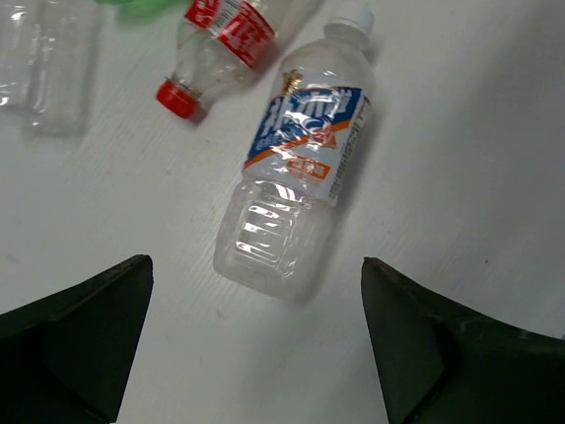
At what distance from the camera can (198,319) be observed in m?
0.30

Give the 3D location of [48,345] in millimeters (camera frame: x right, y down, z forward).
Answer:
(-50, 28, 79)

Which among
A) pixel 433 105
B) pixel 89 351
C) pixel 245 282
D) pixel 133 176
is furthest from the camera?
pixel 133 176

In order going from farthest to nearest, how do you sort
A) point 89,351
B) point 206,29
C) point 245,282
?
point 206,29, point 245,282, point 89,351

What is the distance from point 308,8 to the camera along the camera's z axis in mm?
308

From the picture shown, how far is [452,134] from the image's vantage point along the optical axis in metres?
0.28

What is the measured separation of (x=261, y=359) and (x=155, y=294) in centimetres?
10.0

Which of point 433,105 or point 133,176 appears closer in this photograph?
point 433,105

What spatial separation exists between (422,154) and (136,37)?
0.833ft

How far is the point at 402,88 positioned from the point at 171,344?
26.8 cm

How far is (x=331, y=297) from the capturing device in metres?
0.29

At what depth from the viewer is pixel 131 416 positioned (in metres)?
0.30

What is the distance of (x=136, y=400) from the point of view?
0.30 meters

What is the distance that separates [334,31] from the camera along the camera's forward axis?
0.26 meters

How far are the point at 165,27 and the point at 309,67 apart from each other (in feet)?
0.53

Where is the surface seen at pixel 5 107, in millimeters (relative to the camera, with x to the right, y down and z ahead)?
(-252, -95, 342)

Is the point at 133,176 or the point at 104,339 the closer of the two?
the point at 104,339

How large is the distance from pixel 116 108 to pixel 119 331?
0.26 meters

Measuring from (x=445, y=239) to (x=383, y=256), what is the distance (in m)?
0.04

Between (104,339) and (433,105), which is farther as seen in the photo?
(433,105)

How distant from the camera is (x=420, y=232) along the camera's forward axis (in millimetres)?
283

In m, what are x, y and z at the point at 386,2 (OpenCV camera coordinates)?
(0.079, -0.159, 0.299)

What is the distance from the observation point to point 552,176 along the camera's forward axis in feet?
0.90
